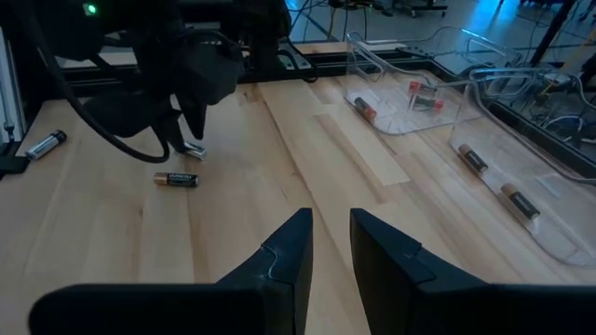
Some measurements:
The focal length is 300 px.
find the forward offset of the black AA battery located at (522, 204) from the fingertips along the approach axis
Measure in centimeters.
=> The black AA battery located at (522, 204): 23 centimeters.
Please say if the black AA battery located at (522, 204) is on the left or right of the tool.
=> Right!
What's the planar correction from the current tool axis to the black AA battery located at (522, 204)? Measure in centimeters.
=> Move the gripper 26 centimeters to the right and 11 centimeters down.
